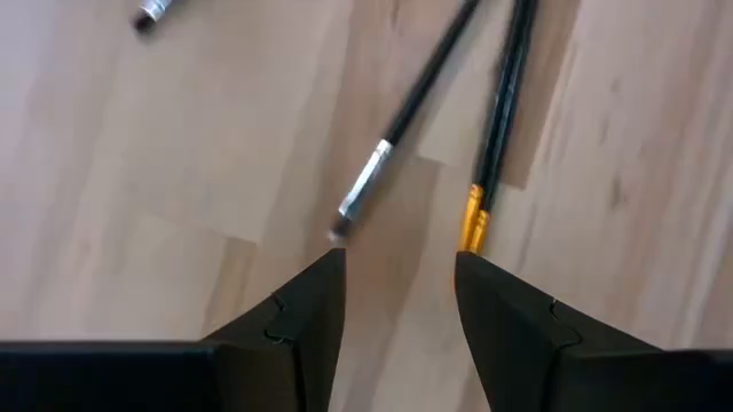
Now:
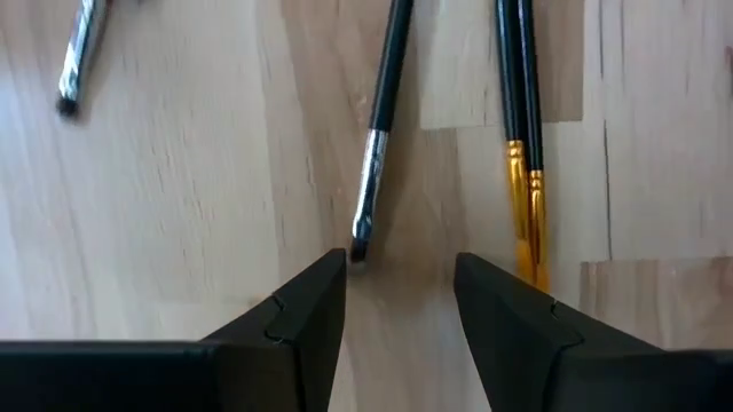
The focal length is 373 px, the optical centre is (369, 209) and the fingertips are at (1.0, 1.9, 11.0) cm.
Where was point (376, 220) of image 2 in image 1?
[362, 207]
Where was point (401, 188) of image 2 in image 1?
[386, 192]
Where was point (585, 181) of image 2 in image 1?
[513, 233]
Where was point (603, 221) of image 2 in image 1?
[516, 264]
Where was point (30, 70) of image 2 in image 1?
out of view
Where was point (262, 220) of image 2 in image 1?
[270, 177]
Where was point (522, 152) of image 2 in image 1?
[479, 196]
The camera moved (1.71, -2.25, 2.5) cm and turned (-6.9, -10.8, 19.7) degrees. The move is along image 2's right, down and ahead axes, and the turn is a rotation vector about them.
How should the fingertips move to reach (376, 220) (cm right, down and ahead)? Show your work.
Match in image 1: (362, 207)
Lens distortion: small
Without the rotation = (362, 207) rotated by (6.9, 10.8, -19.7) degrees = (424, 153)
Parallax in y = 153 - 220 = -67 px
Pixels from centre = 153 - 209 = -56 px
Depth = (focal length · move down - pixels from centre · move ahead) / parallax = (373 · (-2.25) - (-56) · 2.5) / (-67) = (-839.25 - (-140)) / (-67) = -699.25 / (-67) = 10.4 cm
Right of the camera = (x - centre x) · depth / focal length = (376 - 369) · 10.4 / 373 = 0.2 cm
Down from the camera = (y - centre y) · depth / focal length = (220 - 209) · 10.4 / 373 = 0.3 cm
From the fingertips = (right, down, depth) - fingertips = (0.2, 0.3, 10.4) - (1.0, 1.9, 11.0) = (-0.8, -1.6, -0.6) cm
Would the fingertips close on that exact spot? maybe
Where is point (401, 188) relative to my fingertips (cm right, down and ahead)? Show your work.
Match in image 1: (386, 192)
Lens distortion: small
Without the rotation = (386, 192) rotated by (6.9, 10.8, -19.7) degrees = (442, 129)
Parallax in y = 129 - 188 = -59 px
Pixels from centre = 129 - 209 = -80 px
Depth = (focal length · move down - pixels from centre · move ahead) / parallax = (373 · (-2.25) - (-80) · 2.5) / (-59) = (-839.25 - (-200)) / (-59) = -639.25 / (-59) = 10.8 cm
Right of the camera = (x - centre x) · depth / focal length = (401 - 369) · 10.8 / 373 = 0.9 cm
Down from the camera = (y - centre y) · depth / focal length = (188 - 209) · 10.8 / 373 = -0.6 cm
From the fingertips = (right, down, depth) - fingertips = (0.9, -0.6, 10.8) - (1.0, 1.9, 11.0) = (-0.1, -2.5, -0.2) cm
Would the fingertips close on that exact spot? no
